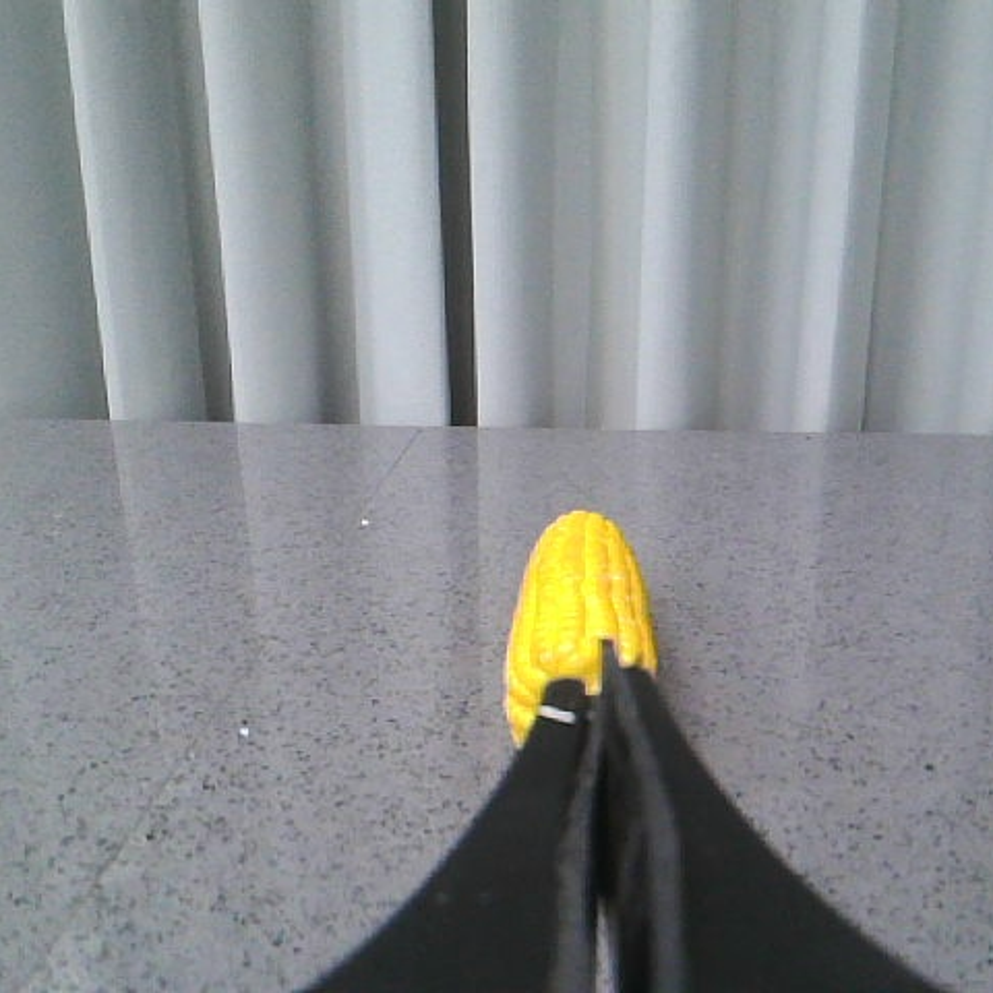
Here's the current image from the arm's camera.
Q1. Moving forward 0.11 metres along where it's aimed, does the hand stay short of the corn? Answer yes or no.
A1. Yes.

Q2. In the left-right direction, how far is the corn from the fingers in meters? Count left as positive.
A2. 0.005

